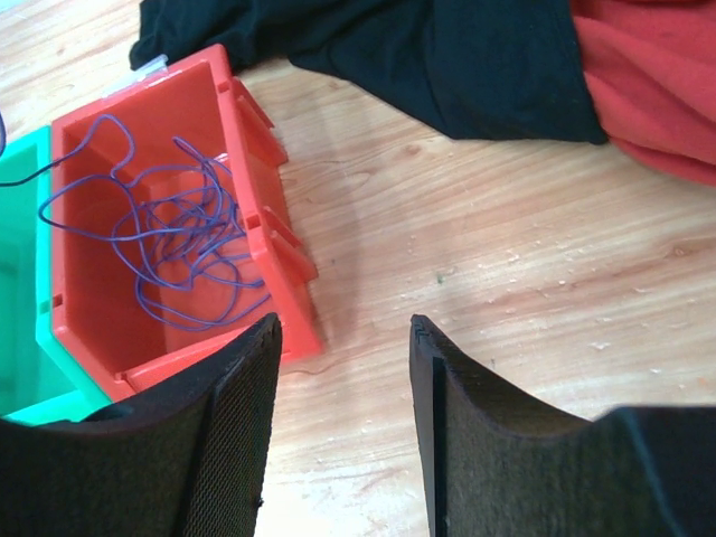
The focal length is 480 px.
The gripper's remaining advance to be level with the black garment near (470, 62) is 0.166 m.
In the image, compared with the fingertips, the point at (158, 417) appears lower.
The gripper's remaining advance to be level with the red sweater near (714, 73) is 0.083 m.
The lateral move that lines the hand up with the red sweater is 0.132 m to the right.
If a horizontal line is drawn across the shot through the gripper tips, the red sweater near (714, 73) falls above it.
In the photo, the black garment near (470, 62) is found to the right of the gripper.
